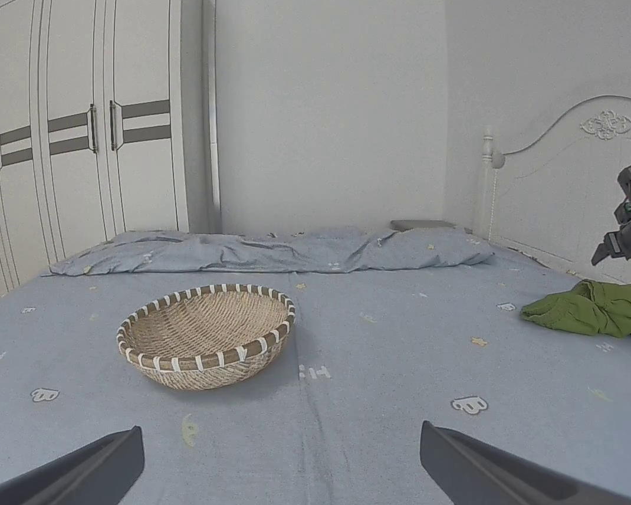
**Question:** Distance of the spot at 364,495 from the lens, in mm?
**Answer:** Roughly 241 mm.

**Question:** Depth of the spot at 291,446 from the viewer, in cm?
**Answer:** Roughly 29.8 cm.

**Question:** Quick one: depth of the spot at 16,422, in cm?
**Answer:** Roughly 25.1 cm.

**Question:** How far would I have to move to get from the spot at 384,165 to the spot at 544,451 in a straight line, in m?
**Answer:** Roughly 1.905 m.

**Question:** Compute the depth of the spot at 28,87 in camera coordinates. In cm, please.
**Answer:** Roughly 106.9 cm.

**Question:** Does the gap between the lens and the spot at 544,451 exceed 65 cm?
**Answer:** No.

